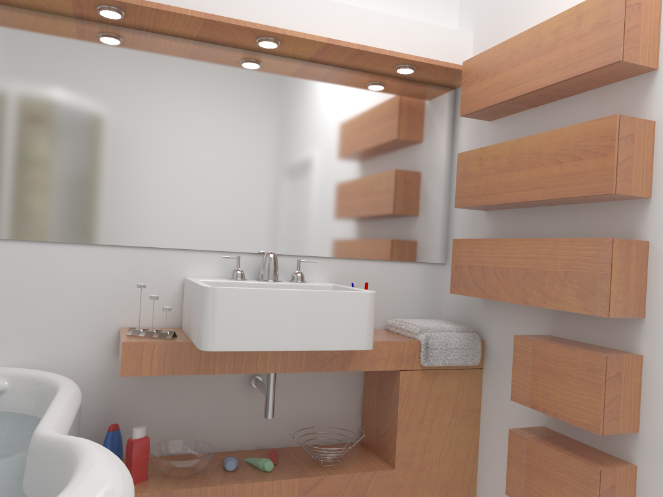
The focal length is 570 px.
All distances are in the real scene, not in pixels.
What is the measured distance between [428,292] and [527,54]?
3.99 ft

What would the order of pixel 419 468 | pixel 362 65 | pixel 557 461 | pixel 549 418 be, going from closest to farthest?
pixel 557 461 < pixel 549 418 < pixel 419 468 < pixel 362 65

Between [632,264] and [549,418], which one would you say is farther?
[549,418]

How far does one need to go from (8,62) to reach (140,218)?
29.7 inches

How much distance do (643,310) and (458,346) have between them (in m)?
0.82

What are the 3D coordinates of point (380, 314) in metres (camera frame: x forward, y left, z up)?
(2.78, -0.24, -0.32)

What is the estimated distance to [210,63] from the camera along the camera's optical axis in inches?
96.7

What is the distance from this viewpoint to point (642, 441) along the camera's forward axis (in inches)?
70.9

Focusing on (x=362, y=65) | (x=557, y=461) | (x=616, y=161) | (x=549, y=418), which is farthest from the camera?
(x=362, y=65)

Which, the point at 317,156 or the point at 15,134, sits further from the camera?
the point at 317,156

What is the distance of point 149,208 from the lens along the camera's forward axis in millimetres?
2373

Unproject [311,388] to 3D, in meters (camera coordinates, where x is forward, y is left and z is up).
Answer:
(2.65, 0.09, -0.65)

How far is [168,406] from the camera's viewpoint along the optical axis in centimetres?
242

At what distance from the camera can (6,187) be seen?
2.18m

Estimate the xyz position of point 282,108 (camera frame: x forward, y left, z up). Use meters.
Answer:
(2.57, 0.22, 0.63)

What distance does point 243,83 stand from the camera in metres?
2.51

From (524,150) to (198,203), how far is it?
133 cm

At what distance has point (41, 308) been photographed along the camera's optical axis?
2239 mm

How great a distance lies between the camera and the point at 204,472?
226 cm

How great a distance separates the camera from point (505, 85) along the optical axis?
2.27 meters

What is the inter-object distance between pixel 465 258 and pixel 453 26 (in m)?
1.25

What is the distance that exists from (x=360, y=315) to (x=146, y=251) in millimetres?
937

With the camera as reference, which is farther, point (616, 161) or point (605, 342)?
point (605, 342)
